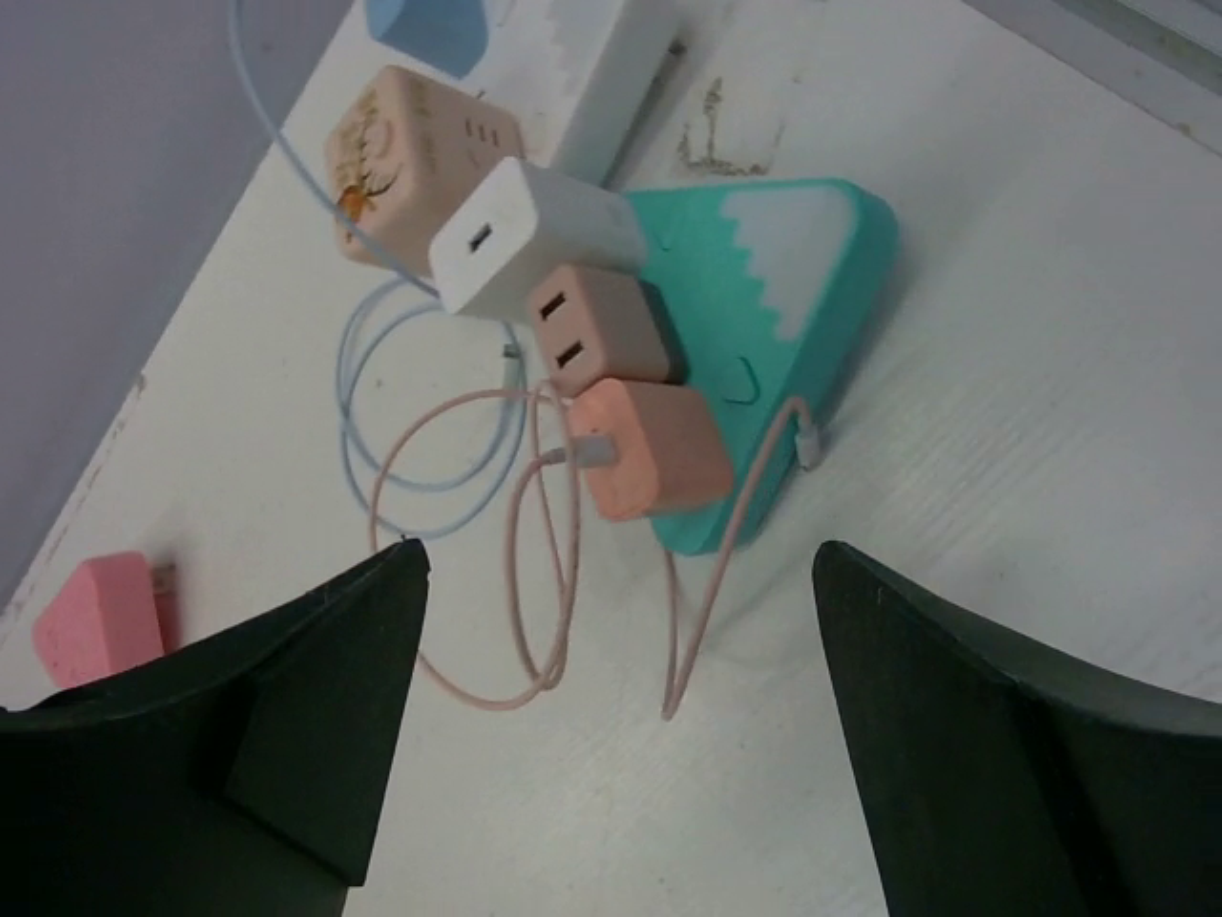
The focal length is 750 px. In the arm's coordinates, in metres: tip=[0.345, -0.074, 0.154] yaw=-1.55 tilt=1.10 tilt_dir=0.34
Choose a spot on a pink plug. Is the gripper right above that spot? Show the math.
Pink plug: at (96, 631)
Going straight down, the gripper lands at: (833, 565)
Offset right in the image ≈ -0.420 m
Offset up in the image ≈ -0.037 m
Image right, in the arm's axes = (cos(yaw), sin(yaw)) = (cos(-1.55), sin(-1.55)) = (0.021, -1.000)
Image up, in the arm's axes = (-sin(yaw), cos(yaw)) = (1.000, 0.021)
Move = offset right × image right + offset up × image up = -0.420 × (0.021, -1.000) + (-0.037) × (1.000, 0.021) = (-0.046, 0.419) m
Target = tip + move = (0.345, -0.074) + (-0.046, 0.419) = (0.299, 0.345) m
Distance to move = √((-0.046)² + 0.419²) = 0.422 m
Lined up (within 0.02 m)? 0.422 ≥ 0.02, so no
